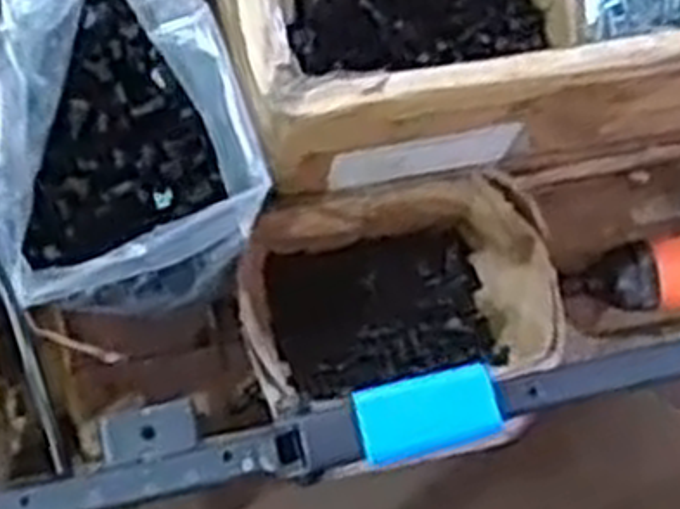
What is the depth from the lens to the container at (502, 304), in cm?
78.1
